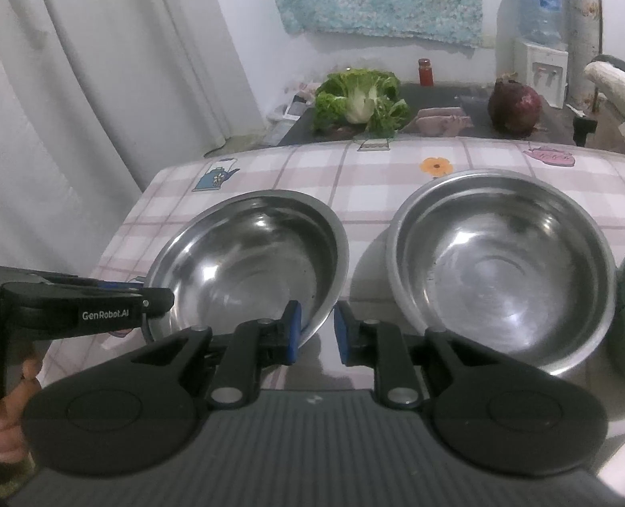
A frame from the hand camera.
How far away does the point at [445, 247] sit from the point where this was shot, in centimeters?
20.8
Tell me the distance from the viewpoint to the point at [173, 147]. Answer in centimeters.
128.6
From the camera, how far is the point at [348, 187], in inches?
12.0
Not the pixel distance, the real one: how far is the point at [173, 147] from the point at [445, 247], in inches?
56.1
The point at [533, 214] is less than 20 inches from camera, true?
yes
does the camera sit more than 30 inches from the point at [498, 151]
no
